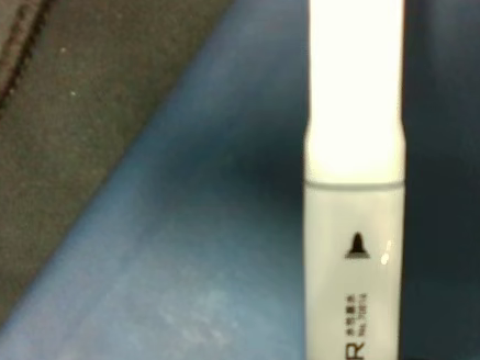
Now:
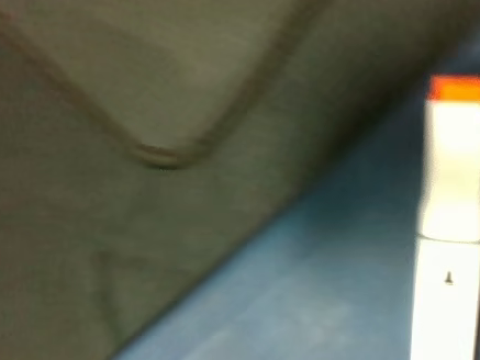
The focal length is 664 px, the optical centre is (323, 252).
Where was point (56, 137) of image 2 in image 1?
out of view
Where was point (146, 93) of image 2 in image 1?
out of view
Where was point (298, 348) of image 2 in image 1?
[171, 358]
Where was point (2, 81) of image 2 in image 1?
out of view
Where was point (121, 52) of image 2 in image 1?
out of view
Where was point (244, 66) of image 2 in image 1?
out of view
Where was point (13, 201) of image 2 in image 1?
out of view
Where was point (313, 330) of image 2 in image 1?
[187, 333]
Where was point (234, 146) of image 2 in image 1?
[37, 92]
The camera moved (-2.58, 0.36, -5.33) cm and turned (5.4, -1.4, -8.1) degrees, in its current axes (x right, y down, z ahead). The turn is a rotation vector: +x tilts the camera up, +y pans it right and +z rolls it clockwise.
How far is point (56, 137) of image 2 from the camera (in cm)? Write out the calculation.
Same point in image 1: out of view, so can't triangulate
Estimated depth ≈ 20.8 cm
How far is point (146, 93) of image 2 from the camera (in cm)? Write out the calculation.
Same point in image 1: out of view, so can't triangulate
Estimated depth ≈ 19.8 cm
